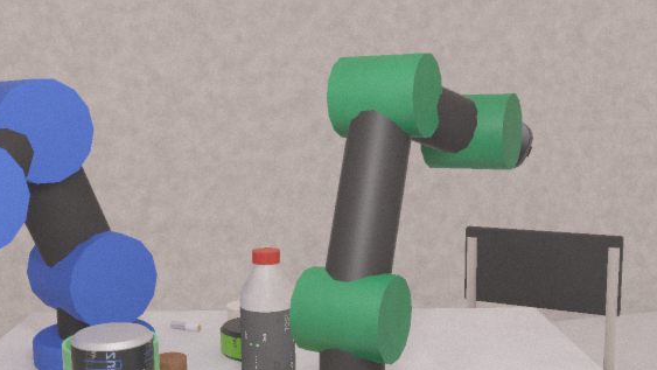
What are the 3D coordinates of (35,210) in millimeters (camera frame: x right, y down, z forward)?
(-318, 27, 831)

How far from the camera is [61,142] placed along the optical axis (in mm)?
810

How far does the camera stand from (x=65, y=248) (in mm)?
849

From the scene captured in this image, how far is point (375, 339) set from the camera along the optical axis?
1.966 ft

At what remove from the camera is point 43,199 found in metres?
0.827

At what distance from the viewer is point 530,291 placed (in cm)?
225.4

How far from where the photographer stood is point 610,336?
2157mm

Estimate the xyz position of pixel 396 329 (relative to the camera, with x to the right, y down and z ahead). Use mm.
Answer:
(54, 116, 630)

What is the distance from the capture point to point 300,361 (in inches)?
36.10

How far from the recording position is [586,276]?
218.2 cm
